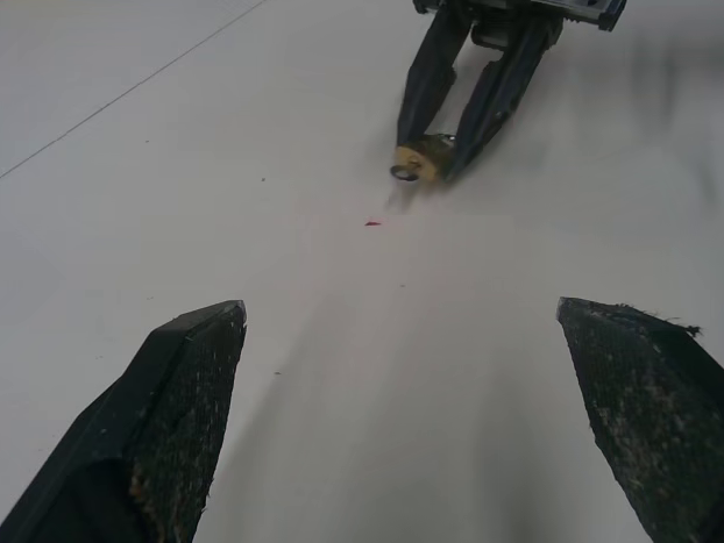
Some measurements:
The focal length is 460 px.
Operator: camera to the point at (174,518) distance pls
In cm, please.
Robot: about 6.5 cm
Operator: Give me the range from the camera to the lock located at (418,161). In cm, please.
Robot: about 20.9 cm
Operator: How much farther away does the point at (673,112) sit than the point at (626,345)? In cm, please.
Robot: about 16.8 cm
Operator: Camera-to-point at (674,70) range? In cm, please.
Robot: about 27.0 cm
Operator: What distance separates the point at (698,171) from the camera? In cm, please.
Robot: about 21.4 cm
